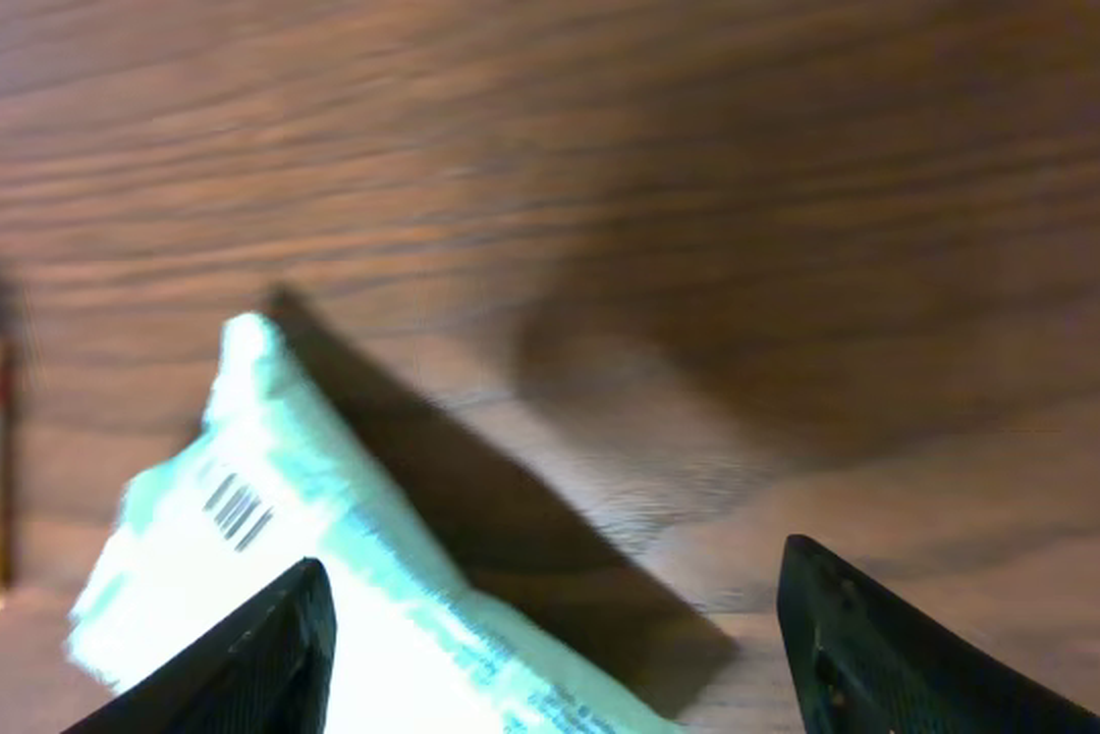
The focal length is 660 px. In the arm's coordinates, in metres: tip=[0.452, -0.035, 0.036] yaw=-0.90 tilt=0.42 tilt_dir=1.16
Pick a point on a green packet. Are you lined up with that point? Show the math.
Green packet: at (273, 492)
Where the gripper would land: (582, 518)
Error right in the picture ~ -0.055 m
Error up in the picture ~ 0.008 m
Picture right, in the arm's axes = (cos(yaw), sin(yaw)) = (cos(-0.90), sin(-0.90)) = (0.622, -0.783)
Picture up, in the arm's axes = (-sin(yaw), cos(yaw)) = (0.783, 0.622)
Move = error right * picture right + error up * picture up = -0.055 * (0.622, -0.783) + 0.008 * (0.783, 0.622) = (-0.028, 0.048) m
New position = tip + move = (0.452, -0.035) + (-0.028, 0.048) = (0.424, 0.013) m
Length of the move = sqrt((-0.028)**2 + 0.048**2) = 0.056 m
Lined up (within 0.02 m)? 0.056 >= 0.02, so no
